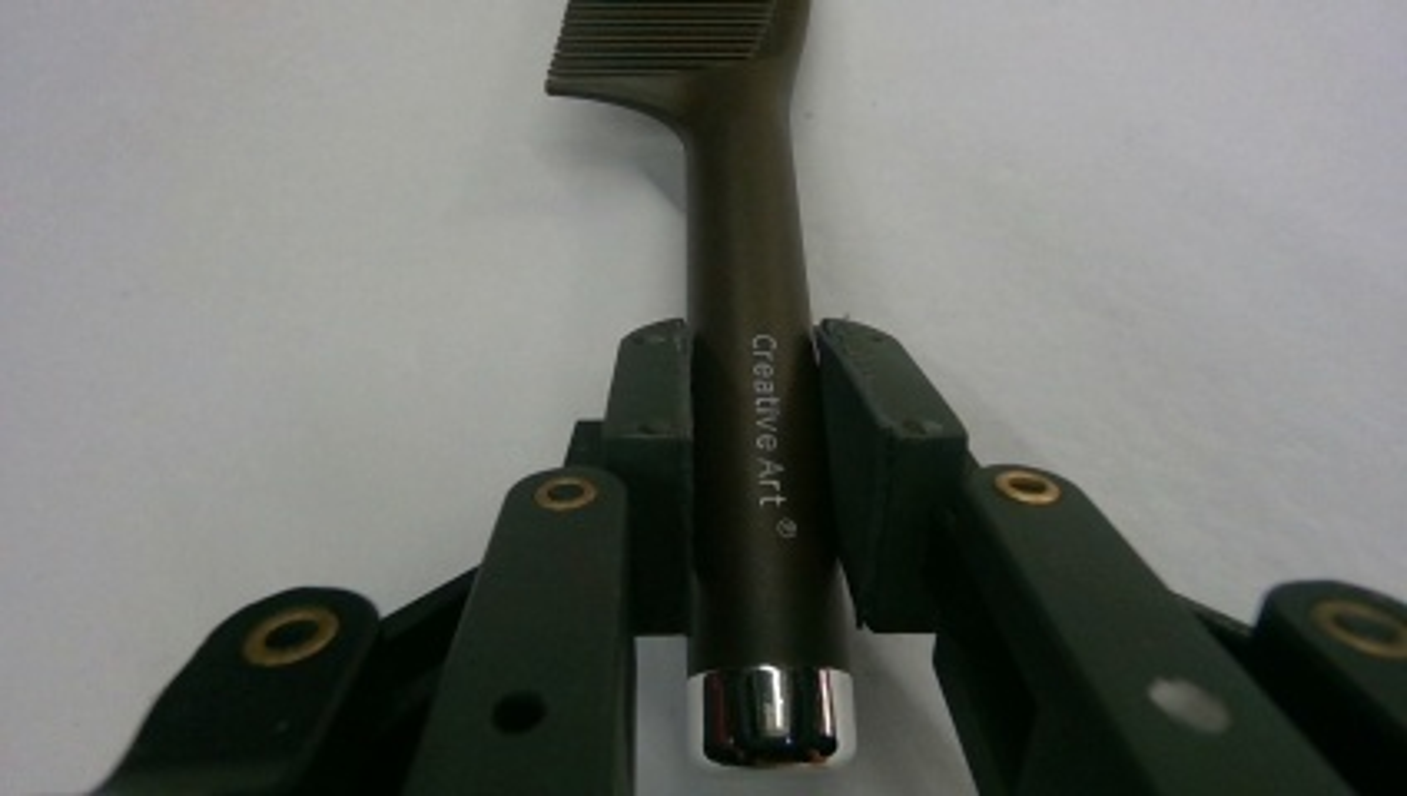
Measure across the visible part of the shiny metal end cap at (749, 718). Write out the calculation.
Actual span ≈ 1.7 cm
Opposite edges: (691, 718), (851, 718)
Span in the image = 851 - 691 = 160 px
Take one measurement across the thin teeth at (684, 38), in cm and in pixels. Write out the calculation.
Actual span ≈ 3.8 cm
Opposite edges: (562, 38), (761, 38)
Span in the image = 761 - 562 = 199 px
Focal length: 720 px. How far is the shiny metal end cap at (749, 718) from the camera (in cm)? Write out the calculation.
Distance from the camera = focal length * actual span / span in the image = 720 * 1.7 / 160 = 7.7 cm
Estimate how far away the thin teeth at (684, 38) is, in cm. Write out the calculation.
Distance from the camera = focal length * actual span / span in the image = 720 * 3.8 / 199 = 13.7 cm
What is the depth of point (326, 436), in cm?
12.5
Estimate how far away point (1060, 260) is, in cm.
12.6
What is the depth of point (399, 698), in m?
0.063
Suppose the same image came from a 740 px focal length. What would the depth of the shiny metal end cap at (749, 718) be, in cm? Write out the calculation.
Distance from the camera = focal length * actual span / span in the image = 740 * 1.7 / 160 = 7.9 cm
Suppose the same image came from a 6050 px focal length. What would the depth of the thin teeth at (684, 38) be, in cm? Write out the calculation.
Distance from the camera = focal length * actual span / span in the image = 6050 * 3.8 / 199 = 115.5 cm
